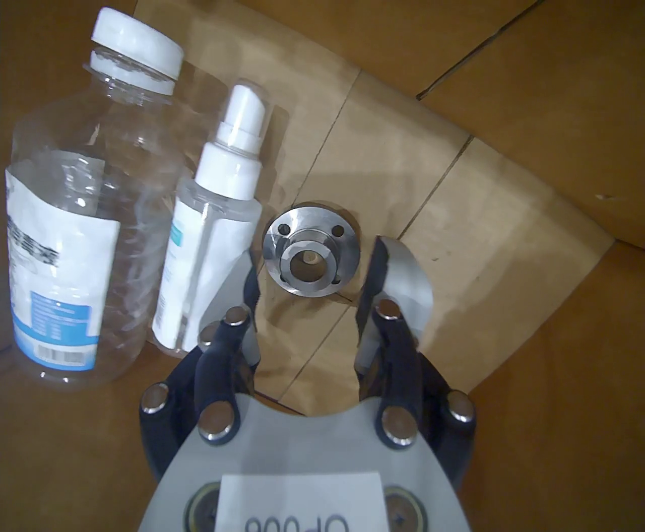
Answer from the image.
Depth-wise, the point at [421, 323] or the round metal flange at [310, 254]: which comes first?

the point at [421, 323]

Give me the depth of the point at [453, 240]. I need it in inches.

5.3 inches

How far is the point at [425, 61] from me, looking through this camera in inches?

3.0 inches

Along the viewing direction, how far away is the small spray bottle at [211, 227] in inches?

4.4 inches

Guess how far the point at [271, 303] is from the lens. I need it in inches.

6.3 inches

